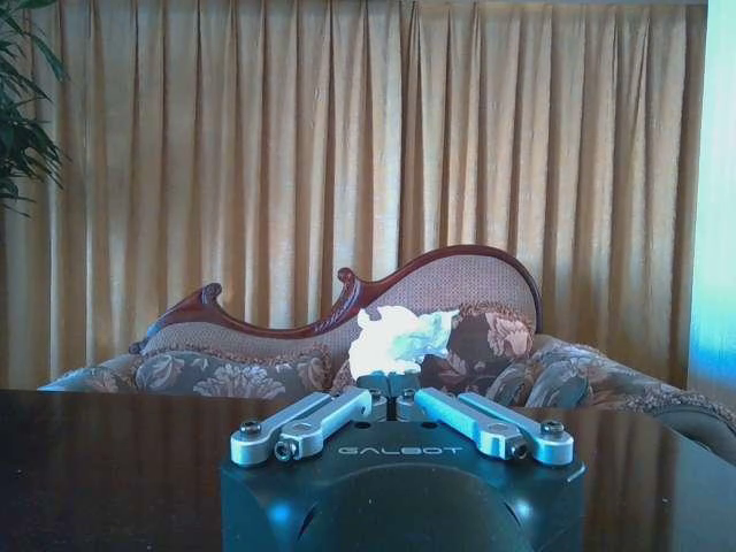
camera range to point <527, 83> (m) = 2.39
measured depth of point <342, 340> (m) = 1.82
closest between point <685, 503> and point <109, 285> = point <685, 503>
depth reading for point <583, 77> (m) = 2.38
